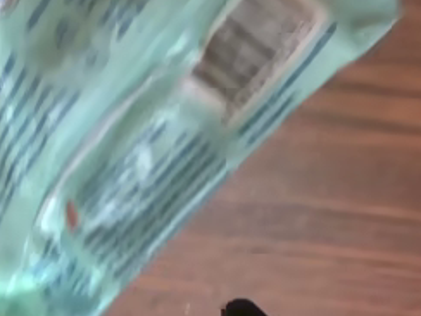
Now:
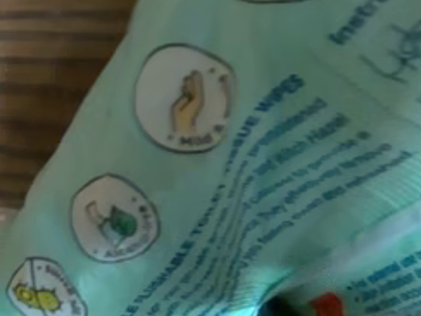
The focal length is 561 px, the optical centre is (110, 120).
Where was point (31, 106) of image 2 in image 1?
out of view
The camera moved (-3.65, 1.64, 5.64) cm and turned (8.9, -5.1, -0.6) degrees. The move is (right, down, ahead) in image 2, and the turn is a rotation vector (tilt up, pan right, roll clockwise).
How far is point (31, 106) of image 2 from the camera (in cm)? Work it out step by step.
Match in image 1: out of view, so can't triangulate
Estimated depth ≈ 10.4 cm
